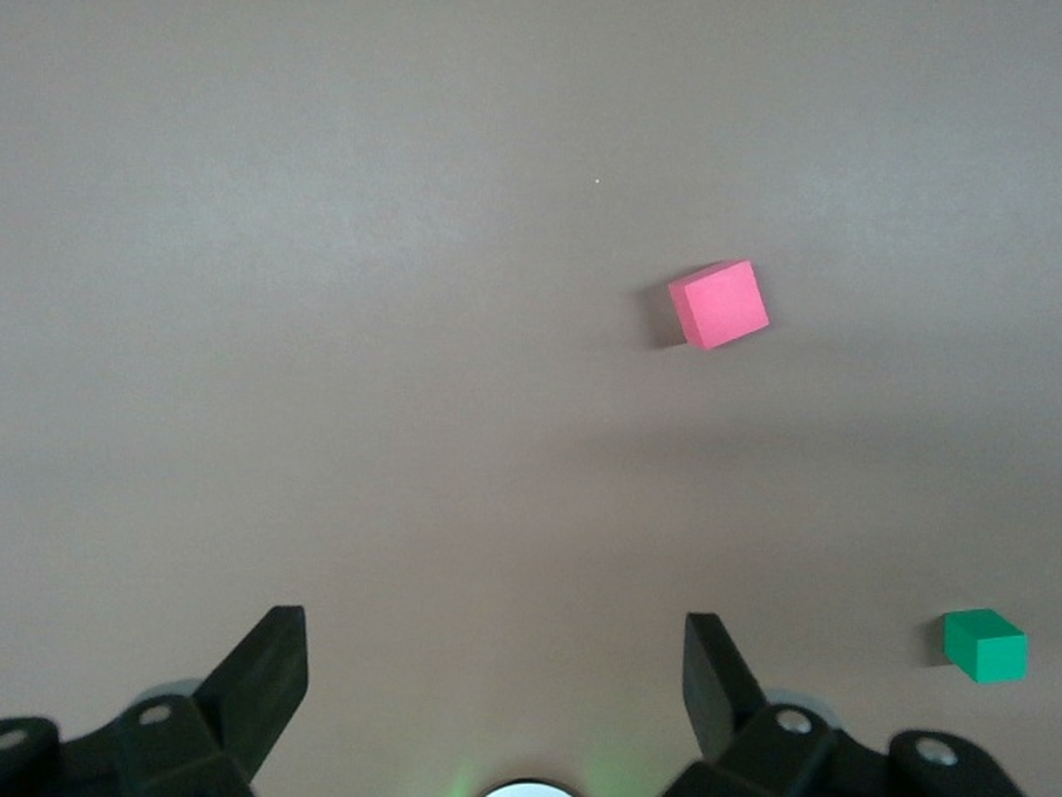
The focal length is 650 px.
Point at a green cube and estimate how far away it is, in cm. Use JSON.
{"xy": [986, 646], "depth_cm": 62.7}
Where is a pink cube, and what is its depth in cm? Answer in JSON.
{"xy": [717, 299], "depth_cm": 54.5}
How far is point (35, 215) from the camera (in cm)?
57.9
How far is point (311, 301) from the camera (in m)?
0.598
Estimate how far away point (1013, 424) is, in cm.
63.3
